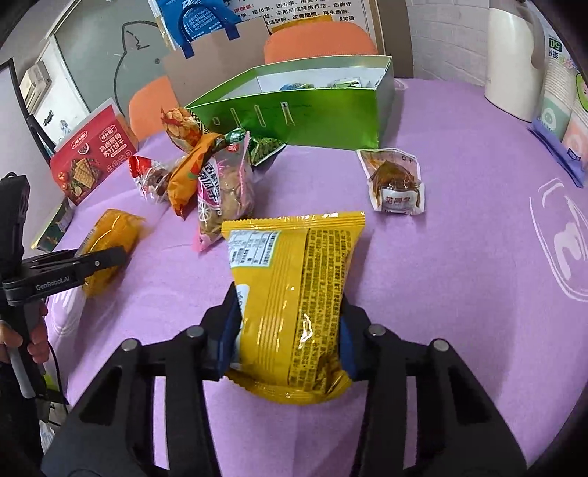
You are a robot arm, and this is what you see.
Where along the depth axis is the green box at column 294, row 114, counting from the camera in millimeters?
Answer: Roughly 210 mm
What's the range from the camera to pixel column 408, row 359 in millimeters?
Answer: Roughly 63 mm
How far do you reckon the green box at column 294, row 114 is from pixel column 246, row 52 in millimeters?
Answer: Roughly 644 mm
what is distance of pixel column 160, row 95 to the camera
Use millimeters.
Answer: Roughly 739 mm
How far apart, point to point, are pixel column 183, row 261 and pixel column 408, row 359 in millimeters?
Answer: Roughly 176 mm
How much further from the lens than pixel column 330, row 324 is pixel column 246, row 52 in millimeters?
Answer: Roughly 504 mm
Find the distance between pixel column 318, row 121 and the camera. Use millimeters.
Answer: Roughly 205 mm
